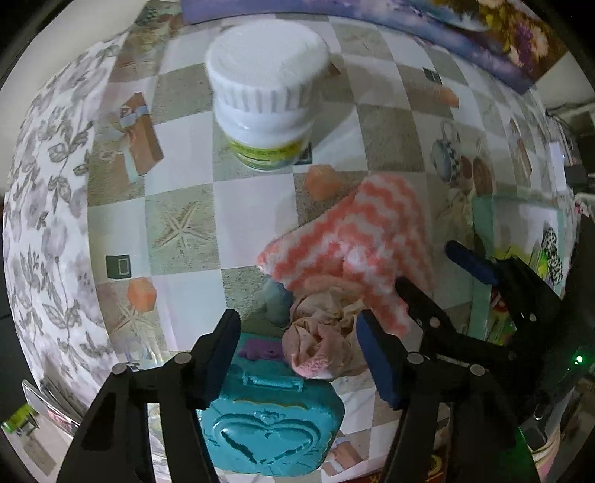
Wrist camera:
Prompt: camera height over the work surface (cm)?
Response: ~17.1 centimetres

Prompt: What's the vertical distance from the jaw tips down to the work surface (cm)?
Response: ~4.5 centimetres

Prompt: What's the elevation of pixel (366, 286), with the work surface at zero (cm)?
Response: ~2.3 centimetres

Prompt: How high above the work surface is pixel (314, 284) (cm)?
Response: ~1.8 centimetres

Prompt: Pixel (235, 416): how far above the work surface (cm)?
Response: ~8.9 centimetres

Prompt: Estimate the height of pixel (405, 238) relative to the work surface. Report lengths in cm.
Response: ~2.3 centimetres

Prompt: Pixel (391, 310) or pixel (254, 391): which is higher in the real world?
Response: pixel (254, 391)

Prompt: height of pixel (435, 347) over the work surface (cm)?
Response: ~7.5 centimetres

